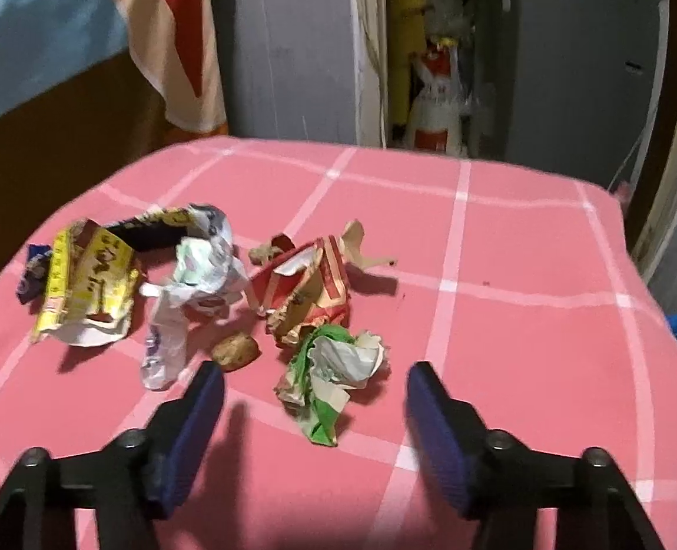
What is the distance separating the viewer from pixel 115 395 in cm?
13.7

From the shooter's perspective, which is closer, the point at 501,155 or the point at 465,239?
the point at 465,239

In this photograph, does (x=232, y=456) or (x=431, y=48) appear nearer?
(x=232, y=456)

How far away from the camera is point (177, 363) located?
0.482 ft

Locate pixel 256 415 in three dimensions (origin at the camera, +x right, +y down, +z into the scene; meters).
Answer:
(-0.032, 0.056, 0.135)

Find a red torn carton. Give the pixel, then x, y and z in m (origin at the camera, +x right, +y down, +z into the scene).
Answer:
(310,287), at (-0.012, 0.005, 0.155)

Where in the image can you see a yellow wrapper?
[89, 281]

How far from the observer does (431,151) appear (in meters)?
1.481

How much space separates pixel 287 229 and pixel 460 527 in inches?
7.94

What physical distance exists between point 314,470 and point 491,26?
4.237 ft

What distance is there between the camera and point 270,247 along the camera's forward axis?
215mm

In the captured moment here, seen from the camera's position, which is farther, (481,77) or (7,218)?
(481,77)

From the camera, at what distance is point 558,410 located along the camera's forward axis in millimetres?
126

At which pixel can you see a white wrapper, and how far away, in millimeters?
(198, 281), 136 millimeters

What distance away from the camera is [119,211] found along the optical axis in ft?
0.791

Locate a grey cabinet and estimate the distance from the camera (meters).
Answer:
[569,58], 0.696 meters

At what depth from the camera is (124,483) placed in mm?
55

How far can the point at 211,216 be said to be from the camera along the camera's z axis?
0.663ft

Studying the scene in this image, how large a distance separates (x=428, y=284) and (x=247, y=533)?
0.152m

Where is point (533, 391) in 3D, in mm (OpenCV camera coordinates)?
(85, 50, 135)

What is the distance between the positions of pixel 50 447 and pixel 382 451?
0.496 feet
